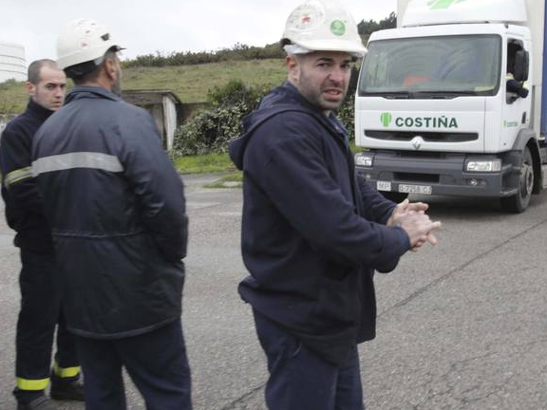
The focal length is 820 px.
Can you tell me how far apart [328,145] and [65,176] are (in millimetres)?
1148

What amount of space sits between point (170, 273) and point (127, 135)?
0.60m

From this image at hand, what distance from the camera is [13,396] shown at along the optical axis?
16.0 feet

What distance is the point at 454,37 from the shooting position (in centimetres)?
1229

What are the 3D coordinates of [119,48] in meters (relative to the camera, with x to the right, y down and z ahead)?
(-0.66, -0.67, 3.54)

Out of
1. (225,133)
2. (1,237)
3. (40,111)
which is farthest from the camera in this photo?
(225,133)

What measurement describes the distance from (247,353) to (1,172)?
2.29 m

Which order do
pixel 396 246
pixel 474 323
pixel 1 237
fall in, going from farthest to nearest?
pixel 1 237 → pixel 474 323 → pixel 396 246

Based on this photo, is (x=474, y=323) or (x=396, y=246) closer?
(x=396, y=246)

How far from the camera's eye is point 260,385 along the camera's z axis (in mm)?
5167

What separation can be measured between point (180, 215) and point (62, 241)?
0.51 meters

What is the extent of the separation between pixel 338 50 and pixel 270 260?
2.35 ft

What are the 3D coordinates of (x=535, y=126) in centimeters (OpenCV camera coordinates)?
(403, -119, 1371)

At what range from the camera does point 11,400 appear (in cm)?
496

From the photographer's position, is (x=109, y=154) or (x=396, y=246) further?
(x=109, y=154)

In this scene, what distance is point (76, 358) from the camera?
195 inches

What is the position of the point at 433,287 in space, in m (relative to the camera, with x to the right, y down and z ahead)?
(1.52, 0.80, 8.16)

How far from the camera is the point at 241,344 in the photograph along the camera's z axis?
20.2 ft

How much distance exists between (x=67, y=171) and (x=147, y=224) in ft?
1.28

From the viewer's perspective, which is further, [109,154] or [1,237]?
[1,237]

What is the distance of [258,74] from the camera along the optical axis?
39719 millimetres

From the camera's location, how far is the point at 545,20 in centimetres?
1353

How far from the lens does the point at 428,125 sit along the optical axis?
12183 mm
